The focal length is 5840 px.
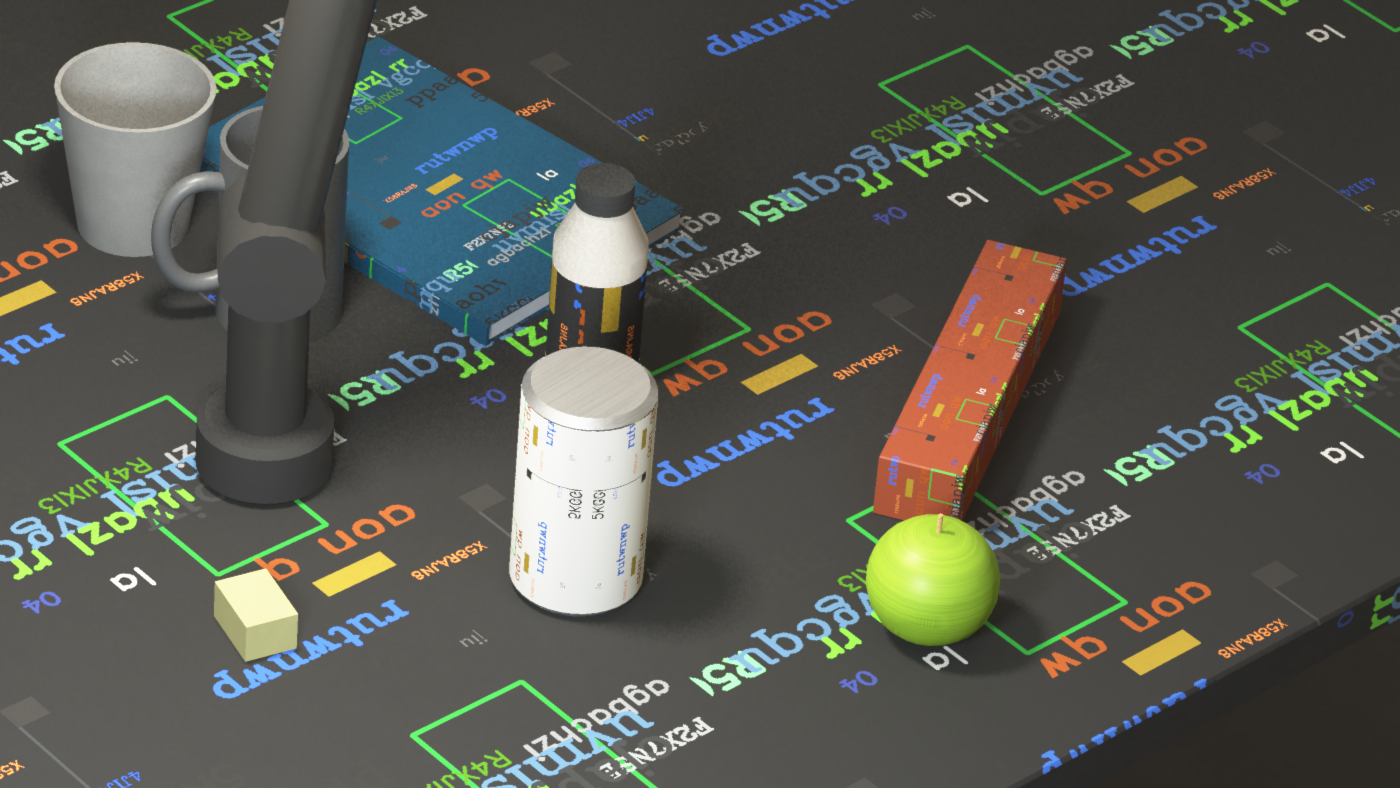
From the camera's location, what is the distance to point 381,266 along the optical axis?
3073 millimetres

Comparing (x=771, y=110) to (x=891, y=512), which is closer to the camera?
(x=891, y=512)

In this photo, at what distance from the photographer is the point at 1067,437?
3.015m

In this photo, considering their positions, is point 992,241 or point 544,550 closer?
point 544,550

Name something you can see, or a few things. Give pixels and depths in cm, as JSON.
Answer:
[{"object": "bottle", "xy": [599, 266], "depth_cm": 295.7}, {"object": "can", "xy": [583, 480], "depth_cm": 281.2}]

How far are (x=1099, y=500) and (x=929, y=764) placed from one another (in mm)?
235

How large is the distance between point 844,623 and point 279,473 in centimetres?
29.1

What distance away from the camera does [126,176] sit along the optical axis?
9.982 ft

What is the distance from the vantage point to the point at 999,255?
121.18 inches

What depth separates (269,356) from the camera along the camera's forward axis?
2.879 m

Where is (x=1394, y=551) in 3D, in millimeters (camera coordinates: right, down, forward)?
(352, 80, 2958)

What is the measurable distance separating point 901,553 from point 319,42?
0.377 meters

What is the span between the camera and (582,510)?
2823 mm

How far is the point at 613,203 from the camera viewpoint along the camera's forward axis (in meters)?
2.946

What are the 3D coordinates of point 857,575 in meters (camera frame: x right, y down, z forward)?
(0.079, 0.090, 2.910)

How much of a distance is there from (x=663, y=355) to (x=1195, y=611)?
32.7cm

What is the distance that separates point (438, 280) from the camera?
3.064m

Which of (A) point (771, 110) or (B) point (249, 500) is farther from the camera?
(A) point (771, 110)
